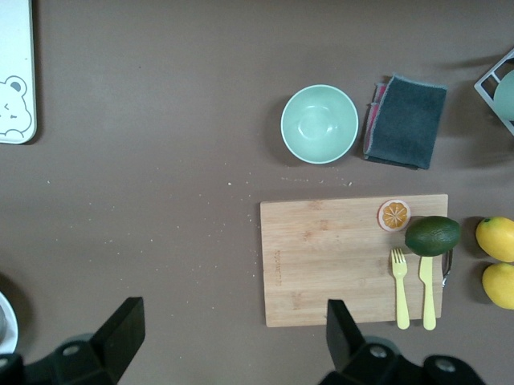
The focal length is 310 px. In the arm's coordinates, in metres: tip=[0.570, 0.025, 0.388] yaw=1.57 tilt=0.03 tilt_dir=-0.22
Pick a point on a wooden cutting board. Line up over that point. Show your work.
Wooden cutting board: pixel (327, 248)
Spot straight below the gripper: (251, 196)
Error right in the picture ≈ 0.132 m
Error up in the picture ≈ -0.093 m
Picture right, in the arm's axes = (cos(yaw), sin(yaw)) = (cos(1.57), sin(1.57)) = (0.001, 1.000)
Picture up, in the arm's axes = (-sin(yaw), cos(yaw)) = (-1.000, 0.001)
Move = error right · picture right + error up · picture up = 0.132 · (0.001, 1.000) + (-0.093) · (-1.000, 0.001) = (0.093, 0.132) m
Goal = tip + move = (0.570, 0.025) + (0.093, 0.132) = (0.663, 0.157) m
Distance to move = √(0.093² + 0.132²) = 0.161 m
Lined up before the move (within 0.02 m)? 0.161 ≥ 0.02, so no
